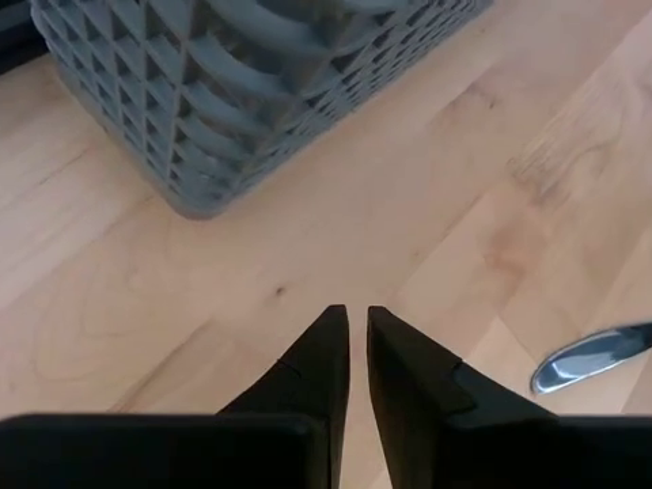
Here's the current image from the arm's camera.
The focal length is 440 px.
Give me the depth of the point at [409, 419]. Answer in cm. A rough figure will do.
8
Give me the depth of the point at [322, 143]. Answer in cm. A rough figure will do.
19
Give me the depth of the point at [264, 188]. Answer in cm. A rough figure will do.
18
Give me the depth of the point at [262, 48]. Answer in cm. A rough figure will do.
7
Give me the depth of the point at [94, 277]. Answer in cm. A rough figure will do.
15
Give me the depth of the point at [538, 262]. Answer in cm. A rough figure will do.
23
